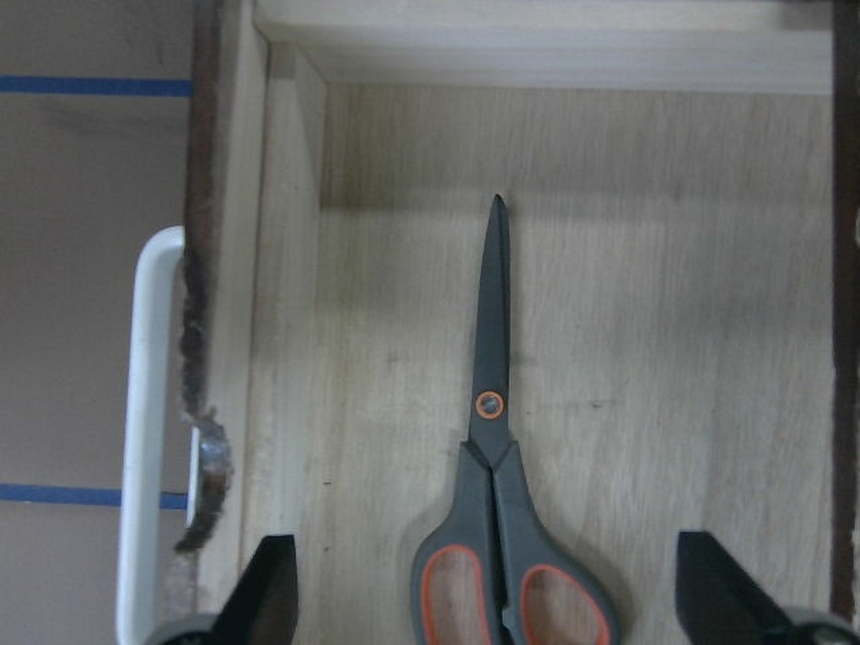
**Question:** If you want to line up with the white handle at (x=163, y=251), is it a left or a right move?
**Answer:** left

**Question:** How far would the fingers have to move in a straight line to touch the scissors at (x=491, y=527), in m? Number only.
**Answer:** 0.083

**Question:** Gripper-frame vertical error to the white handle at (x=163, y=251), in m? Number only. Count up as positive.
**Answer:** 0.077

**Question:** How much more must the gripper move forward for its fingers to be level with the white handle at (x=163, y=251), in m? Number only.
**Answer:** 0.074

